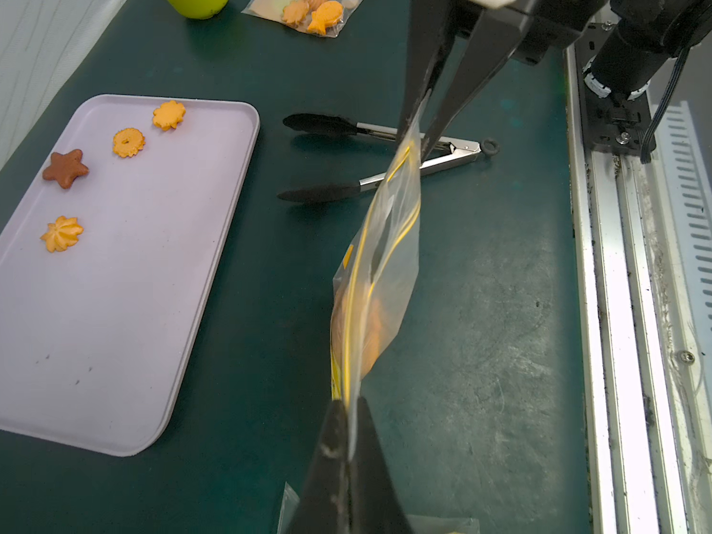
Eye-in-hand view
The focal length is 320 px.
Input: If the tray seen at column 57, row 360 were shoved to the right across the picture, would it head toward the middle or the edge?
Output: the middle
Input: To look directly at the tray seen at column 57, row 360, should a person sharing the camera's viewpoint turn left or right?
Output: left
